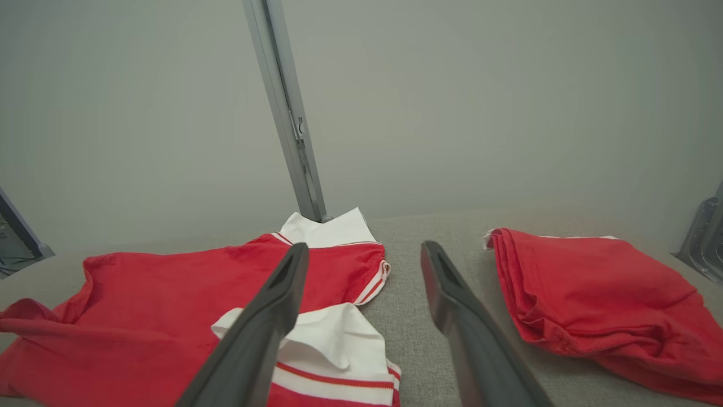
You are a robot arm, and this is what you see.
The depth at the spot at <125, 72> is 25.3 inches.
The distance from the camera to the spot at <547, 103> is 22.8 inches.
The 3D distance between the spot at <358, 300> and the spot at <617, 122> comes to 26.9 inches.
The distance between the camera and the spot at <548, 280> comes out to 8.4 inches.
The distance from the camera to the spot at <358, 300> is 10.7 inches.
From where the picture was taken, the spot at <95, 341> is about 9.7 inches away.
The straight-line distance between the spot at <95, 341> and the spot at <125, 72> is 27.4 inches.
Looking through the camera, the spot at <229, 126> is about 26.8 inches away.
